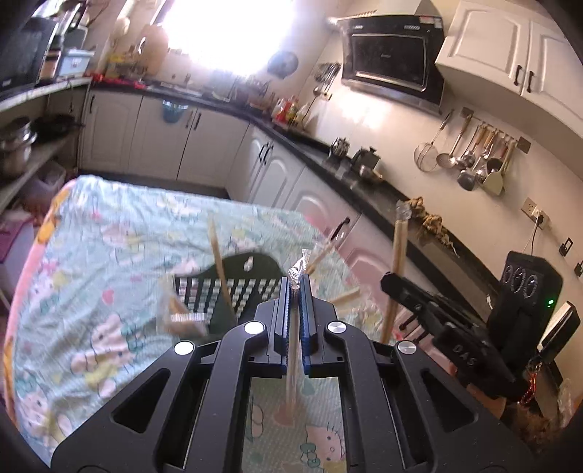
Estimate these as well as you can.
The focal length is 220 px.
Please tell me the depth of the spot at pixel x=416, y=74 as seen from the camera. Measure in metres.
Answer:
~0.873 m
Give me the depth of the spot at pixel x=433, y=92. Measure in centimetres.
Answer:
~84.1 cm
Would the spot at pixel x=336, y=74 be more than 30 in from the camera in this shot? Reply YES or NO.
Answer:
YES
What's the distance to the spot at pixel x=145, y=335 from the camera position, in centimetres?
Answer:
~24.0 cm
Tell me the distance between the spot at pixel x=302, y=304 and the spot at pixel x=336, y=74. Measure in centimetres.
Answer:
~210.3 cm
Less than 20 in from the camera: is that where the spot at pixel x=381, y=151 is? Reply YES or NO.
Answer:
NO
